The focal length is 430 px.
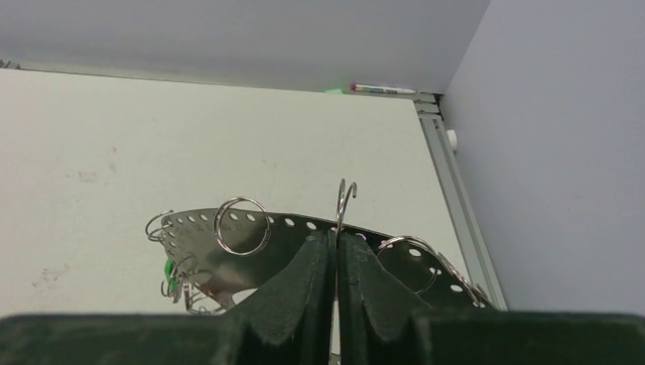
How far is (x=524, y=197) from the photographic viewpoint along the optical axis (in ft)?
1.95

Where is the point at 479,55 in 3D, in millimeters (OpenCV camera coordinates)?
(271, -219, 726)

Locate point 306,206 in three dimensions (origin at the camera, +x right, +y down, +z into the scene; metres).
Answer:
(-0.022, 0.034, 0.615)

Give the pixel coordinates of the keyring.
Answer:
[268,233]

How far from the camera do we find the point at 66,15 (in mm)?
665

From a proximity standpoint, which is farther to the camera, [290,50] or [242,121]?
[290,50]

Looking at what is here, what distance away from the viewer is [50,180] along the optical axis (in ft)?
1.88

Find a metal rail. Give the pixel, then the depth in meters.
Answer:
(455, 195), 0.685 meters

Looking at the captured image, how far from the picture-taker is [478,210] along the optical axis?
70.8cm

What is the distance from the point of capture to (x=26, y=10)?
0.66 meters

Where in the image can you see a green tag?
(169, 275)

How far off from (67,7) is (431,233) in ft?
2.08

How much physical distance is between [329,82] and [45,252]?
1.727 feet

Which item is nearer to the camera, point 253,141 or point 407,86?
point 253,141

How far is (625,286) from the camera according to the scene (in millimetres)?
428

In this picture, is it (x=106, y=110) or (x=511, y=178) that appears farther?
(x=106, y=110)

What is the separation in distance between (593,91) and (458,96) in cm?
32.5

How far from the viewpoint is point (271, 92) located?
0.75 meters

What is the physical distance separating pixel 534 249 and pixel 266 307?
22.71 inches

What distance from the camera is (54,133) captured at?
2.039 ft
